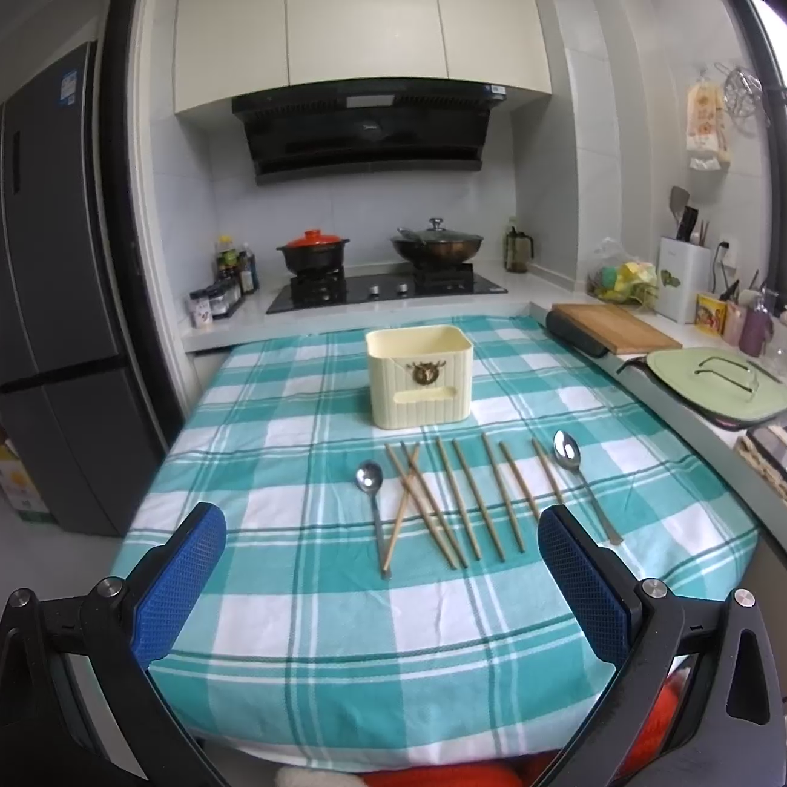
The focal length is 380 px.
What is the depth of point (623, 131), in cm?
77.9
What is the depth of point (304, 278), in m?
1.167
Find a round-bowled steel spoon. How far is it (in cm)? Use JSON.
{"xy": [565, 449], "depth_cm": 47.3}
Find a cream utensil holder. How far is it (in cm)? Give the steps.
Pixel: (421, 370)
Edge pixels: (370, 381), (471, 372)
Apparent size = √((471 - 370)² + (381 - 372)²) = 101 px
Real size ≈ 15.3 cm
Distance from the camera = focal length × real size / apparent size = 380 × 15.3 / 101 = 57.6 cm
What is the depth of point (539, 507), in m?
0.412
